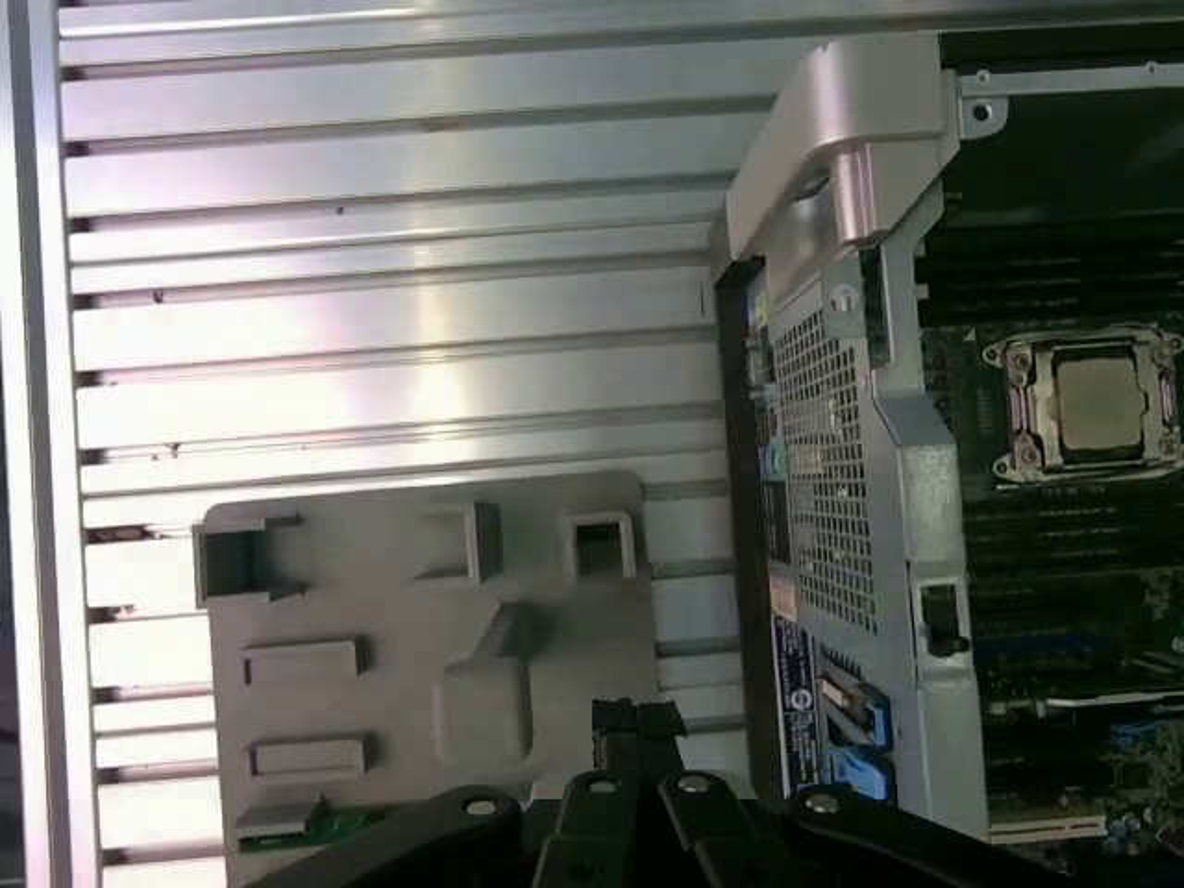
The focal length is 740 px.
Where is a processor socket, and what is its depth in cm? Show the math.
Position in the image: (1092, 393)
Edges: (1082, 332), (1090, 478)
Size in the image = √((1090 - 1082)² + (478 - 332)²) = 146 px
True size ≈ 7.2 cm
Distance = focal length × true size / size in the image = 740 × 7.2 / 146 = 36.5 cm
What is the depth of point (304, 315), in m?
0.37
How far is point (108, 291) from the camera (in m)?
0.37
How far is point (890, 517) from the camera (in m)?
0.21
